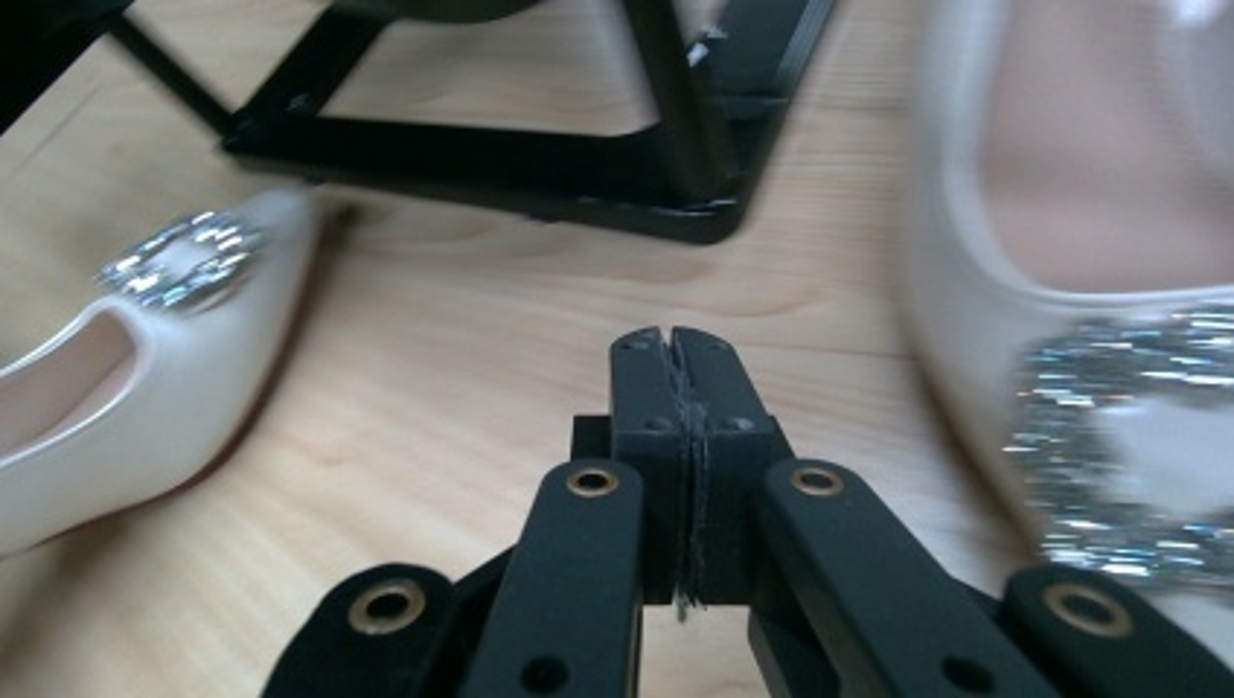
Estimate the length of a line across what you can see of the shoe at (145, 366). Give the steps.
Real size ≈ 6.8 cm
Edge pixels: (87, 308), (225, 446)
Size in pixels = √((225 - 87)² + (446 - 308)²) = 195 px
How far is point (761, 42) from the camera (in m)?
0.208
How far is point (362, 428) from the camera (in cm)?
20.2
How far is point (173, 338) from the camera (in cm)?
19.2
